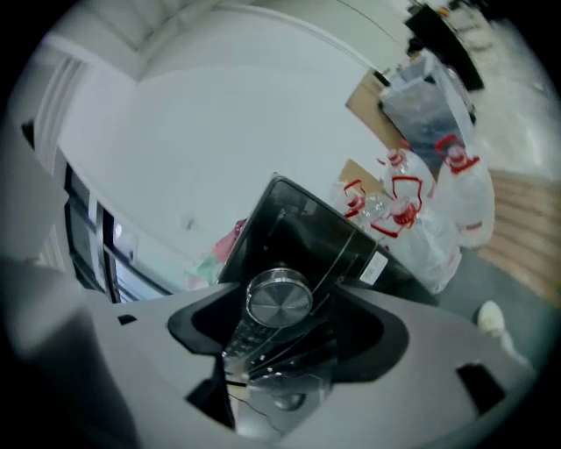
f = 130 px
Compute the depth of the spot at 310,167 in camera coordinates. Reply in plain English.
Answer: 81.3 cm from the camera.
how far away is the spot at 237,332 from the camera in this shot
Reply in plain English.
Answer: 13.2 cm, roughly.
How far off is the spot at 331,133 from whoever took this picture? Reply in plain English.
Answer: It's 76.0 cm away.
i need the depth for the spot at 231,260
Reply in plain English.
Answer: Around 11.4 cm.
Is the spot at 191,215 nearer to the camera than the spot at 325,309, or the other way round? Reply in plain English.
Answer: the spot at 325,309
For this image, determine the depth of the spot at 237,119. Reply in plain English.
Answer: The depth is 66.9 cm.
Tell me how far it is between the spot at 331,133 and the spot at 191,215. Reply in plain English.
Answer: I'd say 110.8 cm.
